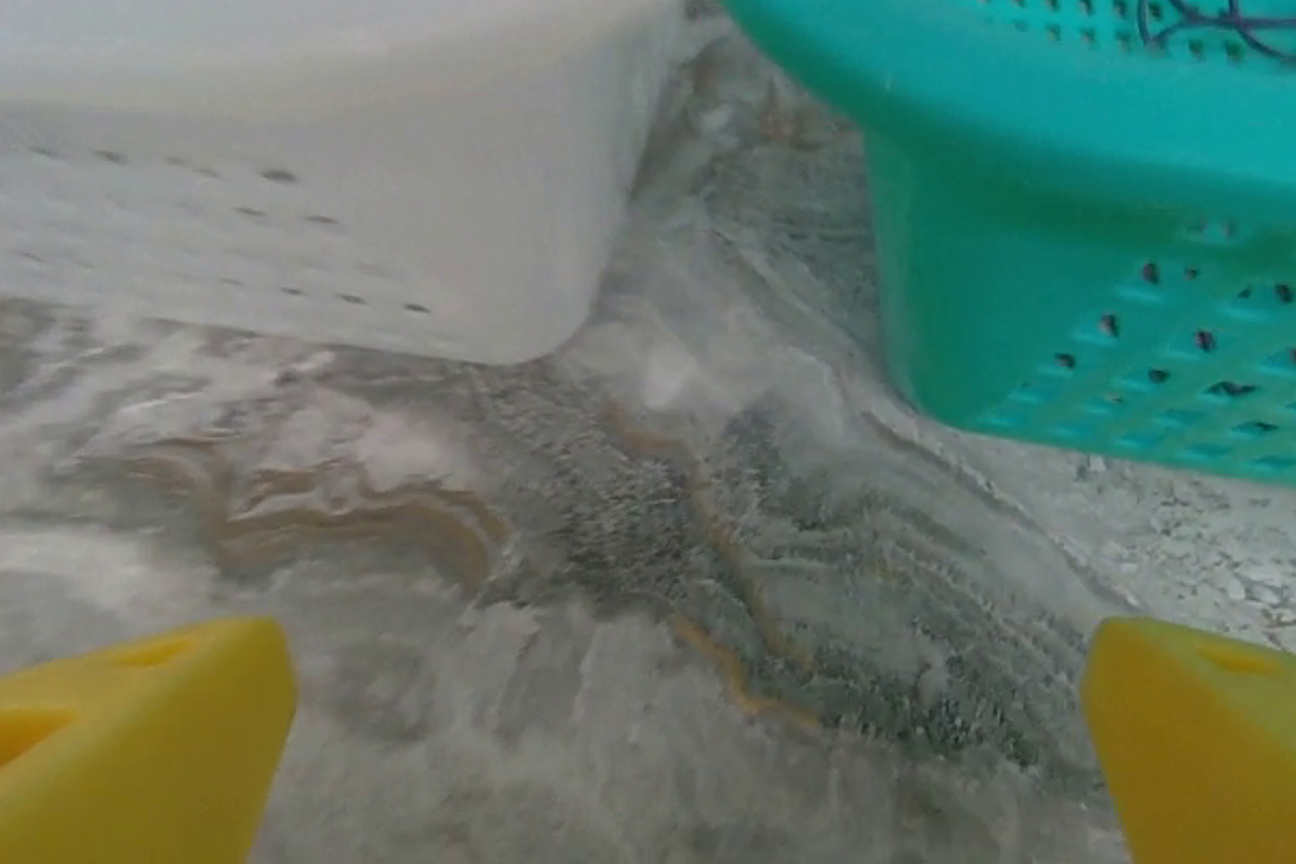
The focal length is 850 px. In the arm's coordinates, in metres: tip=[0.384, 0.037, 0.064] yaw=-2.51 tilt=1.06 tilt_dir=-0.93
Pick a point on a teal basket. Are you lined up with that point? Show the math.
Teal basket: at (1076, 219)
Where the gripper would land if it went straight down: (689, 748)
Gap right in the picture ≈ 0.037 m
Gap up in the picture ≈ 0.030 m
Picture right, in the arm's axes = (cos(yaw), sin(yaw)) = (cos(-2.51), sin(-2.51)) = (-0.807, -0.590)
Picture up, in the arm's axes = (-sin(yaw), cos(yaw)) = (0.590, -0.807)
Move = gap right · picture right + gap up · picture up = 0.037 · (-0.807, -0.590) + 0.030 · (0.590, -0.807) = (-0.012, -0.046) m
Target = tip + move = (0.384, 0.037) + (-0.012, -0.046) = (0.372, -0.009) m
Distance to move = √((-0.012)² + (-0.046)²) = 0.048 m
Lined up (within 0.02 m)? 0.048 ≥ 0.02, so no
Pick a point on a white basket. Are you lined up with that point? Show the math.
White basket: at (365, 146)
Where the gripper would land if it went straight down: (689, 748)
Gap right in the picture ≈ -0.034 m
Gap up in the picture ≈ 0.045 m
Picture right, in the arm's axes = (cos(yaw), sin(yaw)) = (cos(-2.51), sin(-2.51)) = (-0.807, -0.590)
Picture up, in the arm's axes = (-sin(yaw), cos(yaw)) = (0.590, -0.807)
Move = gap right · picture right + gap up · picture up = -0.034 · (-0.807, -0.590) + 0.045 · (0.590, -0.807) = (0.054, -0.016) m
Target = tip + move = (0.384, 0.037) + (0.054, -0.016) = (0.438, 0.021) m
Distance to move = √(0.054² + (-0.016)²) = 0.056 m
Lined up (within 0.02 m)? 0.056 ≥ 0.02, so no
